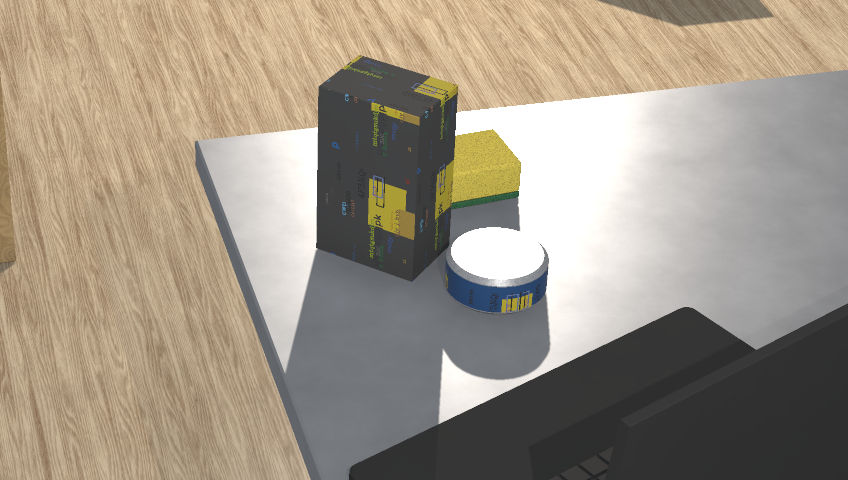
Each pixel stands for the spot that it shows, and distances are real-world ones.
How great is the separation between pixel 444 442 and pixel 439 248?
26.4 cm

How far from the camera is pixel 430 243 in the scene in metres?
1.714

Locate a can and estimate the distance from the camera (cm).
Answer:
(496,270), 166.3 cm

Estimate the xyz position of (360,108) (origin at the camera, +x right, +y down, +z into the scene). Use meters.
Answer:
(-0.051, -0.106, 1.643)

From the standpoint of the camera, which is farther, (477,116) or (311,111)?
(311,111)

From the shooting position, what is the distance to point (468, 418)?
153.7 centimetres

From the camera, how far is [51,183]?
3.302 m

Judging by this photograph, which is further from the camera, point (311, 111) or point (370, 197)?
point (311, 111)

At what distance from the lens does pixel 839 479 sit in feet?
4.760

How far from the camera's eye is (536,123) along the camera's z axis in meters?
1.934

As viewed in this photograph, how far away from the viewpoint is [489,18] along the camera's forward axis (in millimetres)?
3848

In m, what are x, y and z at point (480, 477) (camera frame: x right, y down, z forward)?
(0.041, 0.172, 1.481)

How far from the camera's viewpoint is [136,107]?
3517 millimetres

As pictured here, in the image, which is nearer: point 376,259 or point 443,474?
point 443,474

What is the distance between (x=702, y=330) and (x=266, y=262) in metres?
0.368

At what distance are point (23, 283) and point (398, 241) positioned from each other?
1.493 metres

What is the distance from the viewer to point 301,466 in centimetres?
273.8

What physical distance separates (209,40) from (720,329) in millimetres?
2220
